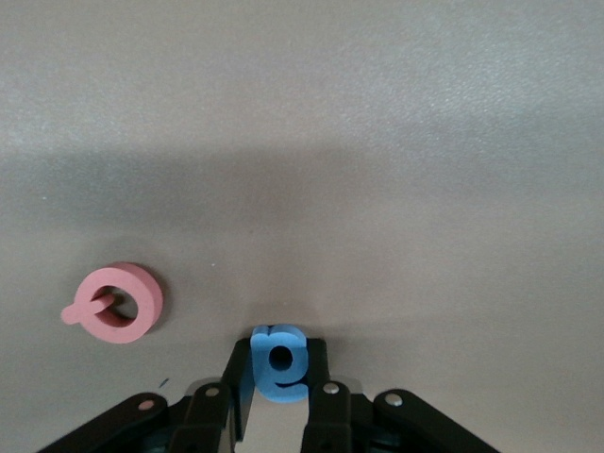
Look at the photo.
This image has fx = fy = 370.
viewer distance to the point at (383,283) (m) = 0.151
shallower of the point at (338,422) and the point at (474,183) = point at (338,422)
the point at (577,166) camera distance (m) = 0.140
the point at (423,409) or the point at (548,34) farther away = point at (548,34)
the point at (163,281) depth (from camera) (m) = 0.152
